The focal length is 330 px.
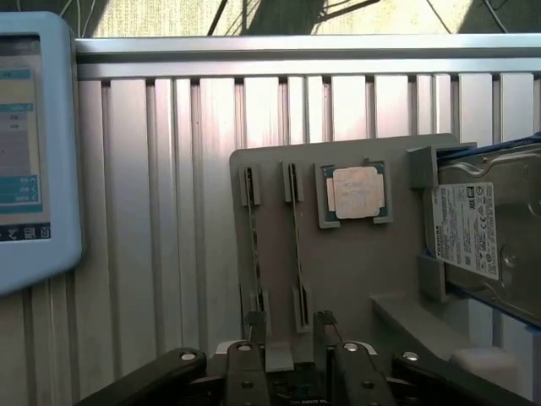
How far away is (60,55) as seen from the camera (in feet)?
0.867

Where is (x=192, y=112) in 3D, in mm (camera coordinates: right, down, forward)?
(-71, -86, 303)

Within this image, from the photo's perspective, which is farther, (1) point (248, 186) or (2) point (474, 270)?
(1) point (248, 186)

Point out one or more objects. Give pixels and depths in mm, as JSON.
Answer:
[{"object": "hard drive", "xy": [482, 228], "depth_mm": 216}, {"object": "square silver processor chip", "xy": [358, 192], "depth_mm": 284}, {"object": "light-blue tablet", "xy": [30, 145], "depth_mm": 266}]

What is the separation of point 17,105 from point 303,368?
31.3 centimetres

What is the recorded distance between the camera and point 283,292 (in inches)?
11.69

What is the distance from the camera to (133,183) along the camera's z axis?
0.298m

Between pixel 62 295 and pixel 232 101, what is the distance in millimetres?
233

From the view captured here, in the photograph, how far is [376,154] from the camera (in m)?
0.298

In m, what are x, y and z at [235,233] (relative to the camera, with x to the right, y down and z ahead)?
(-0.031, 0.024, 0.300)

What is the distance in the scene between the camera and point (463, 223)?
23.6 centimetres

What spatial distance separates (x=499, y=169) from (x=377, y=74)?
5.97 inches

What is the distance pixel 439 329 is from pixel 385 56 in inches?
9.31

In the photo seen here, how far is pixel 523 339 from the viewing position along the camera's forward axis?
31.5 cm

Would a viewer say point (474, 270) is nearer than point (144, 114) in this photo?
Yes

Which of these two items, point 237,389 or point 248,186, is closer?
point 237,389

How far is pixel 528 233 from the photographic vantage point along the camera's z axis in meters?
0.180

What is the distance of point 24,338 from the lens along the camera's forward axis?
300 millimetres
